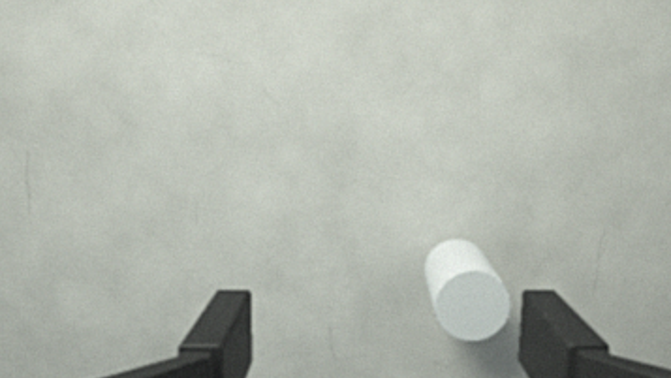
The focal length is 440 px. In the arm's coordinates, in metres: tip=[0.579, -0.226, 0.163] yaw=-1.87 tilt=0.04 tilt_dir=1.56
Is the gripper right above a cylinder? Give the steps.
Cylinder: at (467, 290)
Going straight down, the gripper lands at: (378, 190)
Error right in the image ≈ 0.050 m
Error up in the image ≈ -0.044 m
Image right, in the arm's axes = (cos(yaw), sin(yaw)) = (cos(-1.87), sin(-1.87)) = (-0.295, -0.956)
Image up, in the arm's axes = (-sin(yaw), cos(yaw)) = (0.956, -0.295)
Move = error right × image right + error up × image up = 0.050 × (-0.295, -0.956) + (-0.044) × (0.956, -0.295) = (-0.057, -0.035) m
Target = tip + move = (0.579, -0.226) + (-0.057, -0.035) = (0.522, -0.261) m
Distance to move = √((-0.057)² + (-0.035)²) = 0.067 m
Lined up (within 0.02 m)? 0.067 ≥ 0.02, so no
